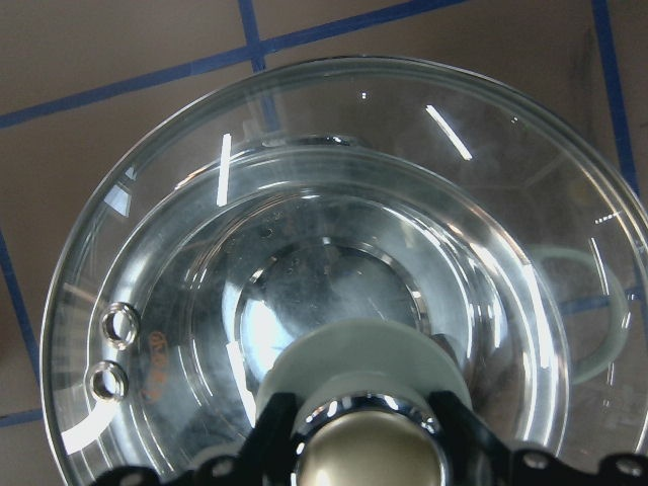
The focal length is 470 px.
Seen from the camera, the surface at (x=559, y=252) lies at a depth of 21.7 cm.
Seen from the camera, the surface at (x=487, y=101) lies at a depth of 20.1 cm.
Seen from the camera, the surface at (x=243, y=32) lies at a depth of 34.2 cm.
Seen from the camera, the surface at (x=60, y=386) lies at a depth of 20.3 cm.
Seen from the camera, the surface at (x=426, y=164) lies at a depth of 21.1 cm.
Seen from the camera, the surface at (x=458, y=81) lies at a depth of 20.1 cm.
